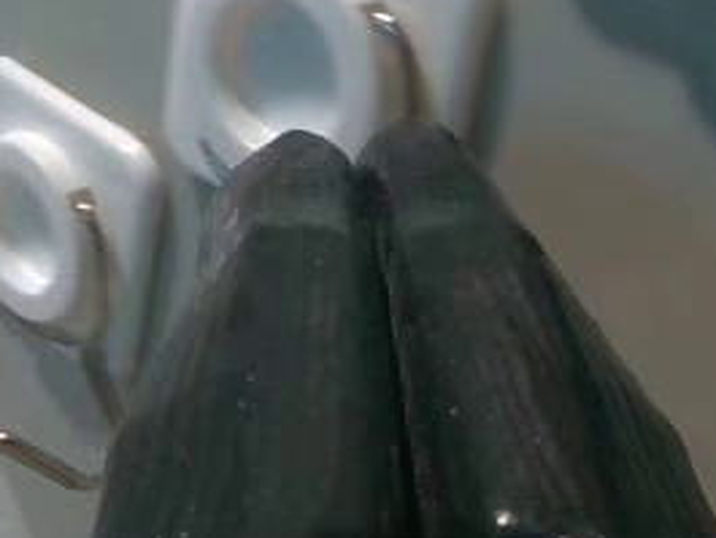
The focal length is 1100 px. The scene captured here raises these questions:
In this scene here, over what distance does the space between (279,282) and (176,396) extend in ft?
0.033

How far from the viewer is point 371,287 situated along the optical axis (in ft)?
0.245

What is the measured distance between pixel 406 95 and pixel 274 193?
0.028 m

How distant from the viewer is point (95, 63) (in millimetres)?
147

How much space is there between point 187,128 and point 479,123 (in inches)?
1.53

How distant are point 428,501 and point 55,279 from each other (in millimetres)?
106

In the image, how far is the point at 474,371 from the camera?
2.61 inches

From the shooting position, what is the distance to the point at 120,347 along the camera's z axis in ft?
0.531

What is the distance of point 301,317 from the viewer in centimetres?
6.9

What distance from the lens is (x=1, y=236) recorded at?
165 millimetres

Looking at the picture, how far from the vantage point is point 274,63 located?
0.400ft

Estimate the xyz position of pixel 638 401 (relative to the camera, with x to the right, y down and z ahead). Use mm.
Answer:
(17, 8, 69)

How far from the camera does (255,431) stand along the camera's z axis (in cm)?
6.2

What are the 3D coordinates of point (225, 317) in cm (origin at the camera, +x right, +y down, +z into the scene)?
(-0.9, 0.3, 7.0)

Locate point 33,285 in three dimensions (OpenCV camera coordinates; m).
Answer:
(-0.049, 0.002, 0.162)

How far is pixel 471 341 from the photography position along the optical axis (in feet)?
0.223
